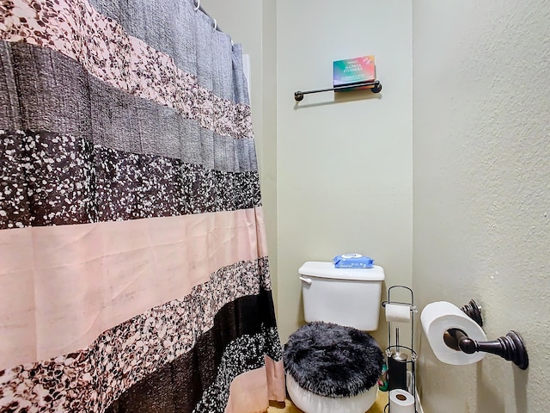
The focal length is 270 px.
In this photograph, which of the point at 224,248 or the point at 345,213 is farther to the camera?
the point at 345,213

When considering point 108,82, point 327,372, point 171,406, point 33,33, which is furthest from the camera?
point 327,372

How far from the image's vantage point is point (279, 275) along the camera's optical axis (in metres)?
1.78

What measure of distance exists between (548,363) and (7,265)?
902mm

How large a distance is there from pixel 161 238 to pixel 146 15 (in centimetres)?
67

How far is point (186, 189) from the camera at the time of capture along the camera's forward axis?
960mm

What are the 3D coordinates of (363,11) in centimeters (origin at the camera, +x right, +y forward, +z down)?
(53, 162, -116)

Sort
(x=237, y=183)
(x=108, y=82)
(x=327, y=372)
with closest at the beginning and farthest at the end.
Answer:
(x=108, y=82) → (x=327, y=372) → (x=237, y=183)

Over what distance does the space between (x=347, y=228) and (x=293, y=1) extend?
1.49 m

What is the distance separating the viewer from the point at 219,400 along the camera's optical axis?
1.09 m

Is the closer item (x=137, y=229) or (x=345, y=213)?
(x=137, y=229)

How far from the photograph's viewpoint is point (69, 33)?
0.56m

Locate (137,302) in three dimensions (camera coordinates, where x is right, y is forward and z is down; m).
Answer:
(-0.37, 0.74, 0.26)

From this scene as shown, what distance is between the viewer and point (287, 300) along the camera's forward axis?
1.75 metres

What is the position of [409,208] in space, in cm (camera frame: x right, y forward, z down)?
(76, 155, 1)

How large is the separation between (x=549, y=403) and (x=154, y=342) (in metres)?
0.87

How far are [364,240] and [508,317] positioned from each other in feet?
3.56

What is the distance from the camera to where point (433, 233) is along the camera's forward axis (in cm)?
109

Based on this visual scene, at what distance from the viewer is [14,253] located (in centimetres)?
49

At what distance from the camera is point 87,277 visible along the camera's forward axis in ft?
1.95

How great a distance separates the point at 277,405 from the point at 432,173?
136 cm

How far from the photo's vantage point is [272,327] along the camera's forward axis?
1.37 meters
